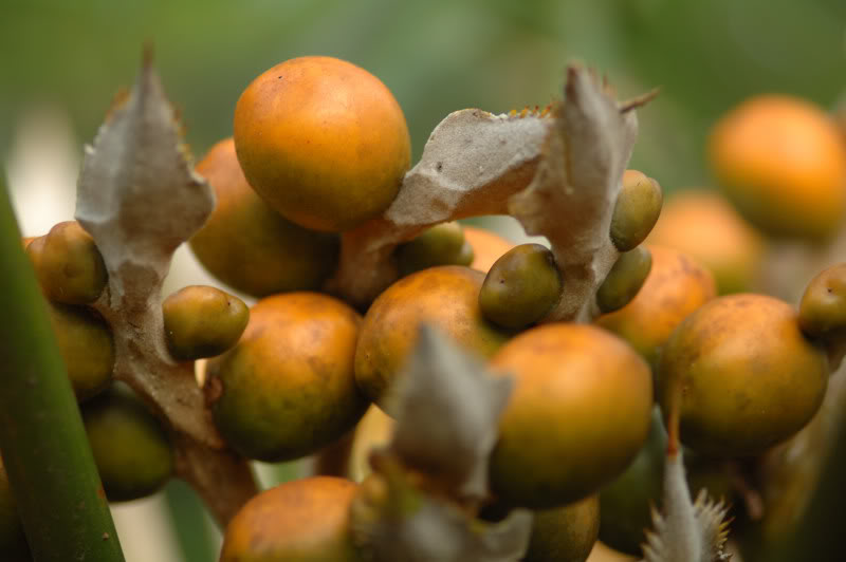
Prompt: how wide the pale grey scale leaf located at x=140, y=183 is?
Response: The span of the pale grey scale leaf located at x=140, y=183 from edge to edge is 2.5 cm.

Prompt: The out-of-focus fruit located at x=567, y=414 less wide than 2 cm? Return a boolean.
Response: false

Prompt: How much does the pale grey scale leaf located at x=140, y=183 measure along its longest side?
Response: The true length of the pale grey scale leaf located at x=140, y=183, not its pixel size, is 4.4 cm.

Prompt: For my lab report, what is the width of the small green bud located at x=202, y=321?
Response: The real-world width of the small green bud located at x=202, y=321 is close to 1.5 cm.

